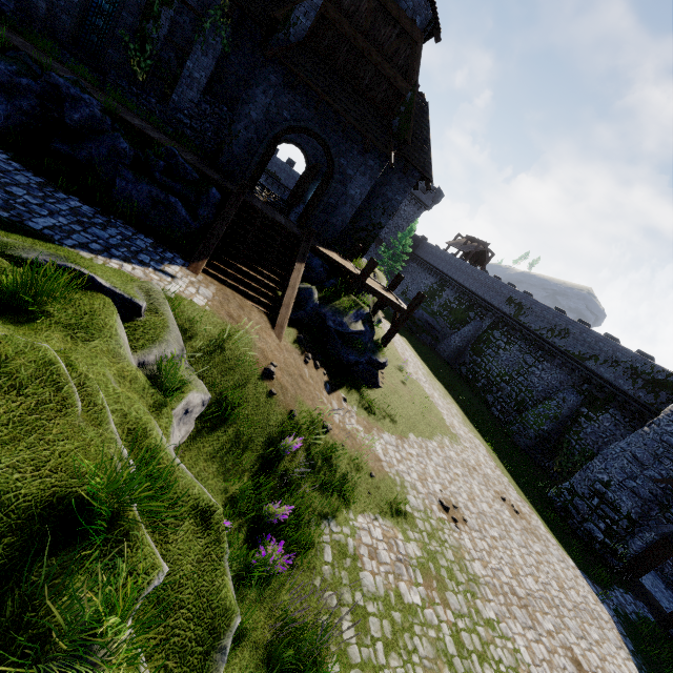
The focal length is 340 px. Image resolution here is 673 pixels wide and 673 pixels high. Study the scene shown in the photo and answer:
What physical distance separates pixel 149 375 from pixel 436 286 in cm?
4586

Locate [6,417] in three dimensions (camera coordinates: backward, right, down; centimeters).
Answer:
(-309, -303, 75)

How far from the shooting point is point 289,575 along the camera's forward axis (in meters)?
6.37

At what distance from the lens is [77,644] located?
2541 millimetres

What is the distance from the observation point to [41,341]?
4.27m

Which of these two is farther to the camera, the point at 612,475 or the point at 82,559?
the point at 612,475

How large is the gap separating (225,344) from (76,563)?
19.7 ft

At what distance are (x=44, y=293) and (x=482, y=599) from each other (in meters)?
11.9

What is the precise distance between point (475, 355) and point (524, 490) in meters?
19.1

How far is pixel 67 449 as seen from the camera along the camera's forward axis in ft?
10.6

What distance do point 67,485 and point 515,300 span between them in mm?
37695

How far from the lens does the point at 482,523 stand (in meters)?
12.3

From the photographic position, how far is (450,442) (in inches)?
672

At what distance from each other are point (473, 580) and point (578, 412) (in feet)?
69.4

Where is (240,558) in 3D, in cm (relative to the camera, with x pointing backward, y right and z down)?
(-587, -168, 388)

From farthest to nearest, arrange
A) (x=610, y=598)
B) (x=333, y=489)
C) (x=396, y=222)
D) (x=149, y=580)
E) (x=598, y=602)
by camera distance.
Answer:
(x=396, y=222), (x=610, y=598), (x=598, y=602), (x=333, y=489), (x=149, y=580)

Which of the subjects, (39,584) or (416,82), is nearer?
(39,584)

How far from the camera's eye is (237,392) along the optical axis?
773 cm

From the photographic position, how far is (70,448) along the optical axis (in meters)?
3.26

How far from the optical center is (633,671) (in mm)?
10867

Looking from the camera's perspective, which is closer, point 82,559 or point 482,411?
point 82,559

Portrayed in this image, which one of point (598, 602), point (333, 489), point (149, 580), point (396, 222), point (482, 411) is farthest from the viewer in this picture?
point (396, 222)

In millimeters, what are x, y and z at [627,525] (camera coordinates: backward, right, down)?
(-17562, 15175, 9851)
